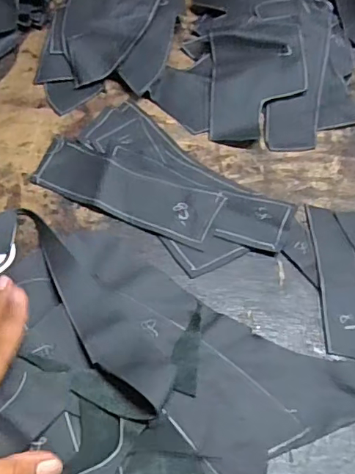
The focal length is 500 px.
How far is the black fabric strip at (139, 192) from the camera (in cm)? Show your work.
Endpoints: (43, 160), (212, 223)
Physical size ~ 13.7 cm
Apparent size = sqrt((212 - 43)**2 + (223 - 160)**2) = 180 px
Depth = focal length * physical size / apparent size = 500 * 13.7 / 180 = 38.1 cm
